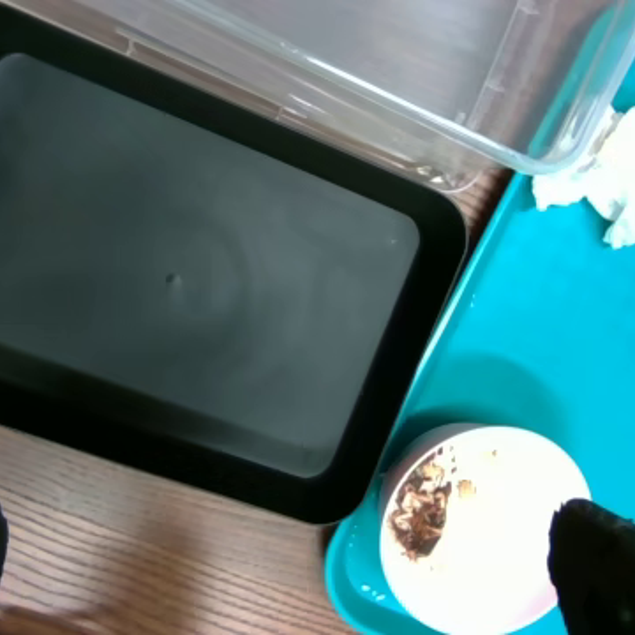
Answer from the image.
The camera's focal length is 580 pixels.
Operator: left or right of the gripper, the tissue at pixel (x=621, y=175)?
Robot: Right
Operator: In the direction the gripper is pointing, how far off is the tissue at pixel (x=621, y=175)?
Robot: About 0.246m
